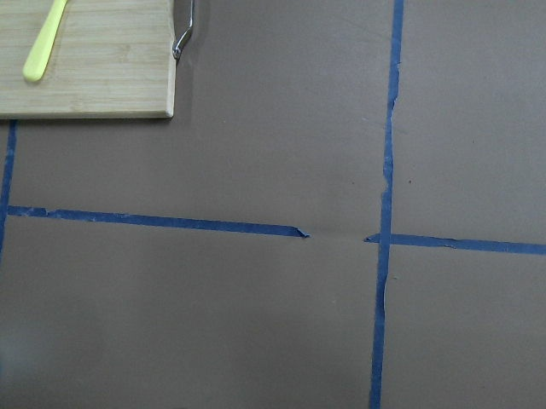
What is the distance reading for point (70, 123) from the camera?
418 millimetres

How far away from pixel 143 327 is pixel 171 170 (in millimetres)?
159

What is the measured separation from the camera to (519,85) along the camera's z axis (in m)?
0.391

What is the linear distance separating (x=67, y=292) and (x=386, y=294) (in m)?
0.319

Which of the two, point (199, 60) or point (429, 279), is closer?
point (429, 279)

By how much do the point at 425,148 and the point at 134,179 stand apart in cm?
29.6

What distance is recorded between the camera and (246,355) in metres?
0.382

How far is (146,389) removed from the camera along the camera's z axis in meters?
0.385

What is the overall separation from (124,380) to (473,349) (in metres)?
0.337

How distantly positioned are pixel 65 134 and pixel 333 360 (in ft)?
1.177

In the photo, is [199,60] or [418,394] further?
[199,60]

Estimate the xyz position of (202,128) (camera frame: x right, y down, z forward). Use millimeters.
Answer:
(-74, -78, 408)

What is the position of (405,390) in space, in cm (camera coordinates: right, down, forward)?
(12.3, 17.6, 36.9)

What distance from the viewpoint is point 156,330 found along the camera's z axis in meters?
0.390

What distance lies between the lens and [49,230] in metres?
0.408

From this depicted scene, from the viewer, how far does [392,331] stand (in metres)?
0.376

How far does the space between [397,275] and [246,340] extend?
0.159m

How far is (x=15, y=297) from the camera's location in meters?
0.403

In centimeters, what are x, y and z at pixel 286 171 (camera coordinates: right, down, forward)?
(1.2, -3.2, 39.7)

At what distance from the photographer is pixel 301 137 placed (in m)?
0.400
